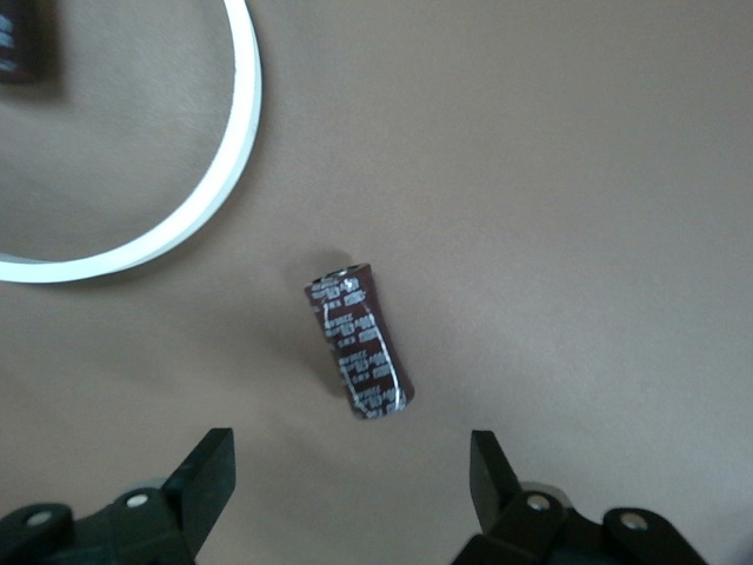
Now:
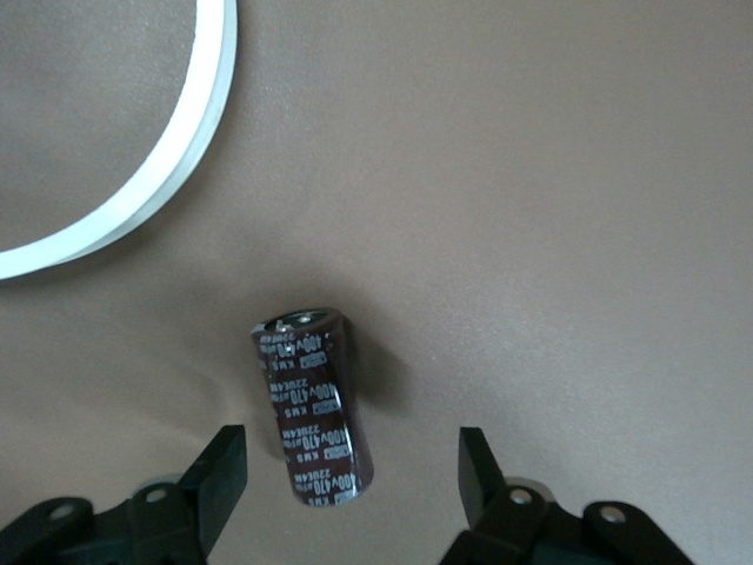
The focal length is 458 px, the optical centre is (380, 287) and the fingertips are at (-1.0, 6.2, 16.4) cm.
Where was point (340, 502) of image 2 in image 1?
[391, 411]
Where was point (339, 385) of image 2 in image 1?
[377, 315]
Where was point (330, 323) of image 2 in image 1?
[363, 268]
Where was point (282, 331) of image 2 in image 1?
[328, 280]
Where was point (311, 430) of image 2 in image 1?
[360, 355]
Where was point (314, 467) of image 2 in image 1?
[367, 386]
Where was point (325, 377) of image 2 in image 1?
[365, 310]
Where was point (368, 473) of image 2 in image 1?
[410, 388]
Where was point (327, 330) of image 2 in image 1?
[362, 273]
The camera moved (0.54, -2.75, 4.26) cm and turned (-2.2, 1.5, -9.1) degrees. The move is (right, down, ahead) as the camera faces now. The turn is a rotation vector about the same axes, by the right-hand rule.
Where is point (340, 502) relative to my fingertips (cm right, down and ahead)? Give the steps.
Same point in image 1: (391, 411)
Lens distortion: small
Corrected for the turn = (391, 411) rotated by (2.2, -1.5, 9.1) degrees = (361, 392)
Disparity in y = 392 − 502 = -110 px
Pixels from centre = 392 − 287 = 105 px
Depth = (focal length × move down − pixels from centre × move ahead) / disparity = (458 × (-2.75) − 105 × 4.26) / (-110) = (-1259.5 − 447.3) / (-110) = -1706.8 / (-110) = 15.5 cm
Right of the camera = (x − centre x) × depth / focal length = (340 − 380) × 15.5 / 458 = -1.4 cm
Down from the camera = (y − centre y) × depth / focal length = (502 − 287) × 15.5 / 458 = 7.3 cm
Offset = (right, down, depth) − fingertips = (-1.4, 7.3, 15.5) − (-1.0, 6.2, 16.4) = (-0.4, 1.1, -0.9) cm
Is that point where the fingertips would close? maybe
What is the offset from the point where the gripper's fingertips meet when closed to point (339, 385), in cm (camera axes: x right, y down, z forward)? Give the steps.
Same point in image 1: (377, 315)
Lens distortion: small
Corrected for the turn = (377, 315) rotated by (2.2, -1.5, 9.1) degrees = (362, 296)
Disparity in y = 296 − 385 = -89 px
Pixels from centre = 296 − 287 = 9 px
Depth = (focal length × move down − pixels from centre × move ahead) / disparity = (458 × (-2.75) − 9 × 4.26) / (-89) = (-1259.5 − 38.34) / (-89) = -1297.84 / (-89) = 14.6 cm
Right of the camera = (x − centre x) × depth / focal length = (339 − 380) × 14.6 / 458 = -1.3 cm
Down from the camera = (y − centre y) × depth / focal length = (385 − 287) × 14.6 / 458 = 3.1 cm
Offset = (right, down, depth) − fingertips = (-1.3, 3.1, 14.6) − (-1.0, 6.2, 16.4) = (-0.3, -3.1, -1.8) cm
Is that point where the fingertips would close? no
